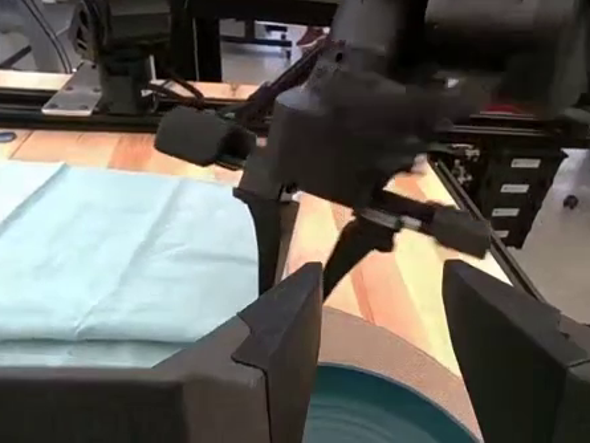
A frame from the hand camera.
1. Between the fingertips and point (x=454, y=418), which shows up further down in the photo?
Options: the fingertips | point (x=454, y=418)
point (x=454, y=418)
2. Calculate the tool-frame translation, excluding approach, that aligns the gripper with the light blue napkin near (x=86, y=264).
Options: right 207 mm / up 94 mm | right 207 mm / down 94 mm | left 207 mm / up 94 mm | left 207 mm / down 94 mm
left 207 mm / down 94 mm
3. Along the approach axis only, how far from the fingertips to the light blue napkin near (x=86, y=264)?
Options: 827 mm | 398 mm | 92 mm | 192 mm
192 mm
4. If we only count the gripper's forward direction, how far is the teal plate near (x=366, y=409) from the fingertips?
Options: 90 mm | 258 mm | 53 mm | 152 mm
90 mm
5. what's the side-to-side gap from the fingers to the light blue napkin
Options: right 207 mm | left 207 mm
left 207 mm
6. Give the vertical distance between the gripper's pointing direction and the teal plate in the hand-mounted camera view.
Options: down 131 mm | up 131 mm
down 131 mm
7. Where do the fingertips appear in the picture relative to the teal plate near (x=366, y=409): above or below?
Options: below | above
above
